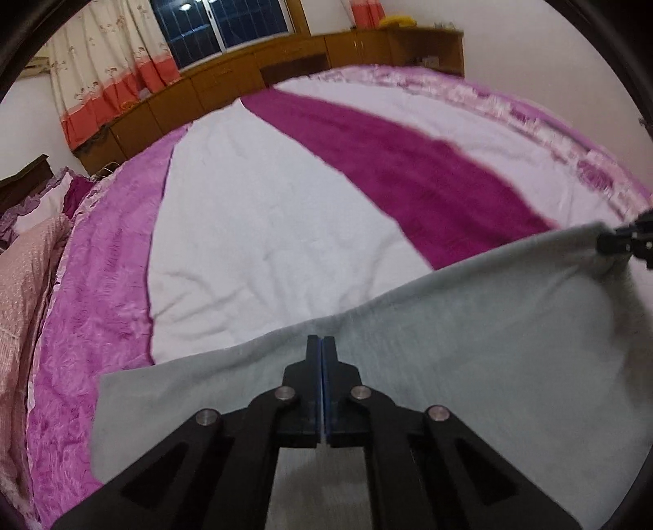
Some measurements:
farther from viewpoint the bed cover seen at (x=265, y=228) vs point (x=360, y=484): the bed cover seen at (x=265, y=228)
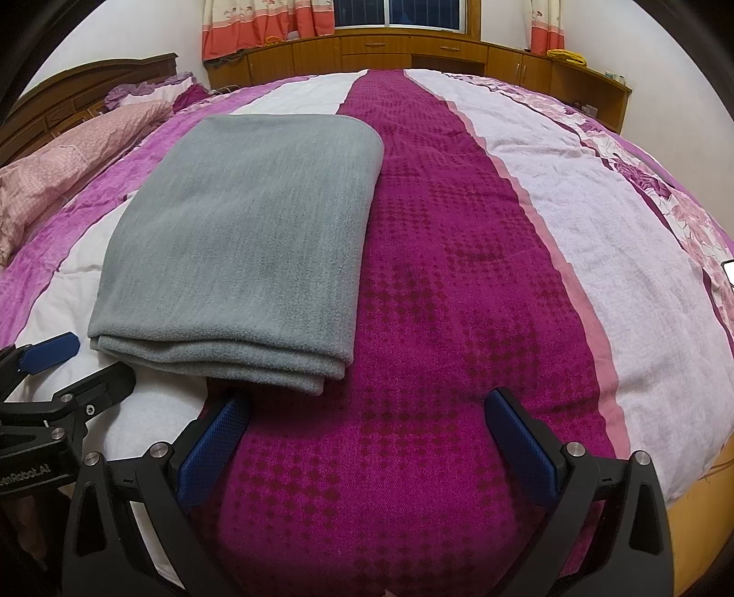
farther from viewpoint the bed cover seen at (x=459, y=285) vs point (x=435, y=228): point (x=435, y=228)
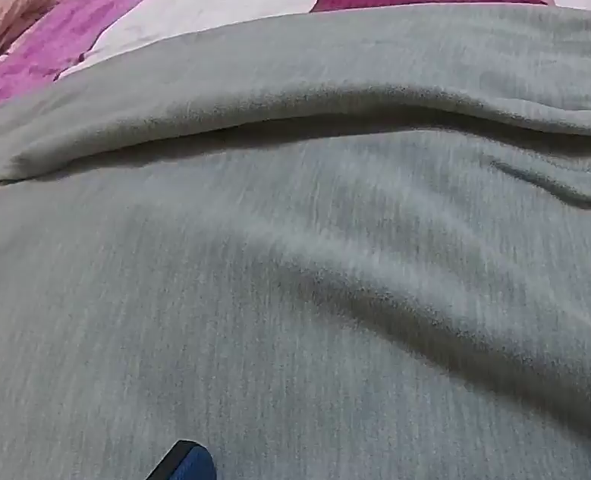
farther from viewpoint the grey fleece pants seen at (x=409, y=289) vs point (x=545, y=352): the grey fleece pants seen at (x=409, y=289)
